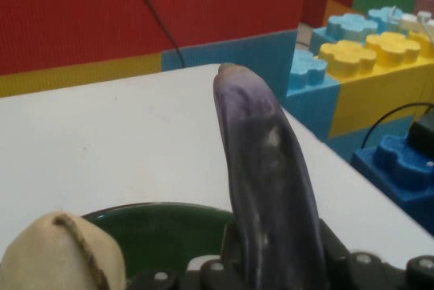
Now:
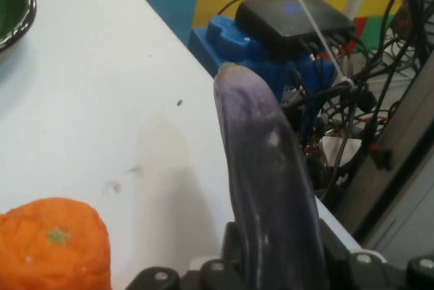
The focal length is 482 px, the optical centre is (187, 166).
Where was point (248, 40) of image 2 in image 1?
[432, 165]
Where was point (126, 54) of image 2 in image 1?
out of view
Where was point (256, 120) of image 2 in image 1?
moved
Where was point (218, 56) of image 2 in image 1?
[396, 185]
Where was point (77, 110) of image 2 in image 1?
out of view
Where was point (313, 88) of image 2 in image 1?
out of view
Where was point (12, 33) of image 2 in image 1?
out of view
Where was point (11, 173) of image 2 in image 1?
out of view
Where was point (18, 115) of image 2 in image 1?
out of view
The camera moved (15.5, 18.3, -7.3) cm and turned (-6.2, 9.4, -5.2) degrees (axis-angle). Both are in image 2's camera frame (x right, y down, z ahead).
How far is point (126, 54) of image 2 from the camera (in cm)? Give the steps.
In image 1: out of view, so can't triangulate
Estimated depth ≈ 40.8 cm
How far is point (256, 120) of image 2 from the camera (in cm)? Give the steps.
In image 1: it moved, so can't triangulate
Estimated depth ≈ 17.9 cm
